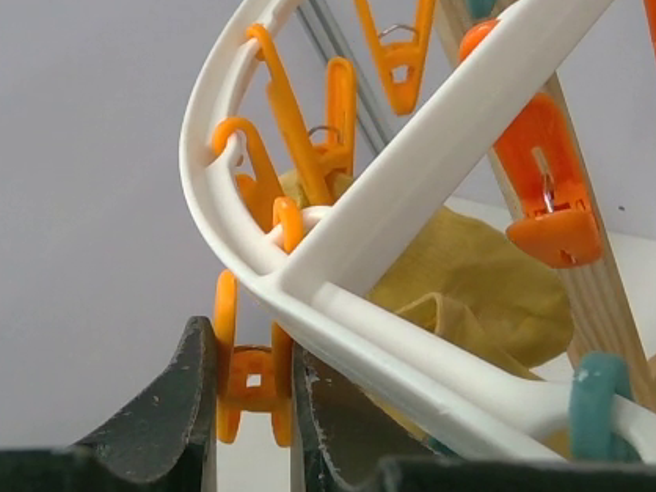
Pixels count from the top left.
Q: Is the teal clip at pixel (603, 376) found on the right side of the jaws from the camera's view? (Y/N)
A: Y.
